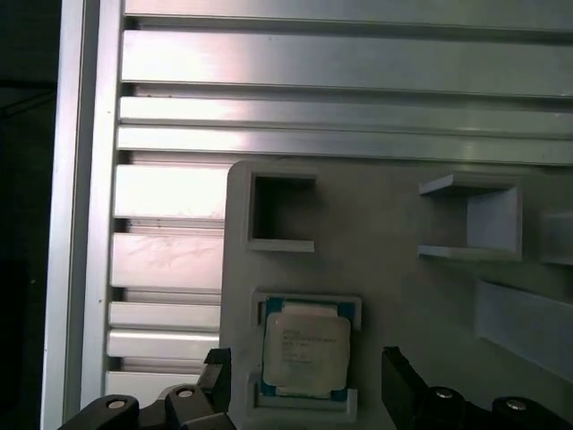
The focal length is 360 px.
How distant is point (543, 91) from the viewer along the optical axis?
8.11 inches

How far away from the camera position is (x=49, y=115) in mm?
1058

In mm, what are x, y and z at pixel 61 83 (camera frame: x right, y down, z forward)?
(-131, -79, 206)

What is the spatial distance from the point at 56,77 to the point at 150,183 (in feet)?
3.73

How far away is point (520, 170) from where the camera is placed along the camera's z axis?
0.20 m

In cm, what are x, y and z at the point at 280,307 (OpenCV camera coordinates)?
(-0.2, 4.5, 18.1)

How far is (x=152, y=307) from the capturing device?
8.01 inches

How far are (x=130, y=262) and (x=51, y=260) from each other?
0.05 m

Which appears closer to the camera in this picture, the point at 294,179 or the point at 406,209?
the point at 294,179

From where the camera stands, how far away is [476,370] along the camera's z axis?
0.639 feet

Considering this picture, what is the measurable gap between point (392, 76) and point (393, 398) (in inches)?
6.66

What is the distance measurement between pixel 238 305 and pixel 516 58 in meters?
0.21

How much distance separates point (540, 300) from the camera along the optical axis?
14.9 centimetres

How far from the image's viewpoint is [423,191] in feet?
0.63

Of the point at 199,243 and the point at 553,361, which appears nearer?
the point at 553,361

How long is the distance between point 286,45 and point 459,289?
171 mm

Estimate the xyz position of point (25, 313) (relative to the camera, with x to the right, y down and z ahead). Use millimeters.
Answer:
(-766, 282, 1039)

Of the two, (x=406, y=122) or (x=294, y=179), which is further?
(x=406, y=122)

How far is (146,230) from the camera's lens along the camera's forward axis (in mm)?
207

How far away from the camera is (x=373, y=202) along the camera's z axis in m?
0.20

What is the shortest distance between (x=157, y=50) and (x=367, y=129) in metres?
0.13
